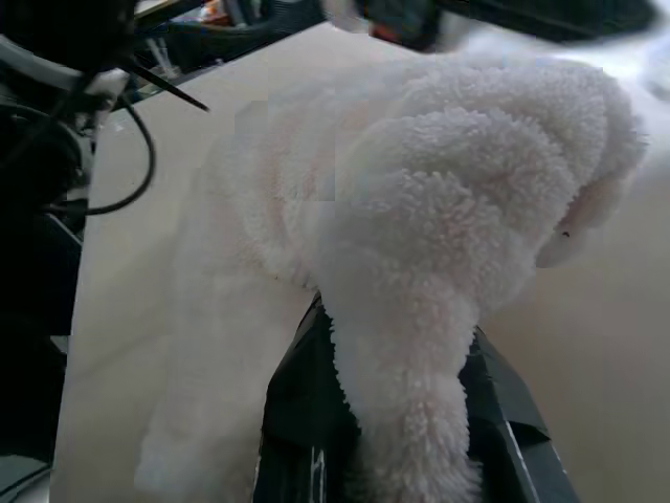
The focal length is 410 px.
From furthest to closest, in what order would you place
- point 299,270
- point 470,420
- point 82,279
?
point 82,279 > point 299,270 > point 470,420

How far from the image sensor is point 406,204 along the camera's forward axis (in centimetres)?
5.6

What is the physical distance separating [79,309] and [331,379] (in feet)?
0.831

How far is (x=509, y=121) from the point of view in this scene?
0.197 ft

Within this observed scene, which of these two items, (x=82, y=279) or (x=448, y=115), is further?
(x=82, y=279)

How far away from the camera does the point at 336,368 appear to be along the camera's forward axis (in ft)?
0.191

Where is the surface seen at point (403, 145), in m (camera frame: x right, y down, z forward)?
(0.011, -0.016, 0.061)

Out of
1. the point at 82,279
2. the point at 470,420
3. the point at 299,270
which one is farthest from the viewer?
the point at 82,279

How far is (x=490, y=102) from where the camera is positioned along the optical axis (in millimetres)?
62

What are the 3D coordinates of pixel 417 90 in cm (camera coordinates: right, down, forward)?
(1.4, -2.6, 6.7)

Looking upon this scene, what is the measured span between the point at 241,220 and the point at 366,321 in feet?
0.219

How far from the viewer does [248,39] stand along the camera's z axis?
83.4cm

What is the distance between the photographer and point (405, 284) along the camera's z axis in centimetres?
5.6

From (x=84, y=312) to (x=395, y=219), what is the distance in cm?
25.6

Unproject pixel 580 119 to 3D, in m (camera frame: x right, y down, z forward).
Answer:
(0.038, -0.020, 0.062)

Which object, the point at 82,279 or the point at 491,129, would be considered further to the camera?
the point at 82,279

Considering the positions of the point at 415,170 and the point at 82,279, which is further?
the point at 82,279

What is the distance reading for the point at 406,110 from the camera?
6.6 cm

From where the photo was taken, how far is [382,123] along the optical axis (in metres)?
0.067

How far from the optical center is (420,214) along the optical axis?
0.056 m

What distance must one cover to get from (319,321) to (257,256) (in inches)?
1.97
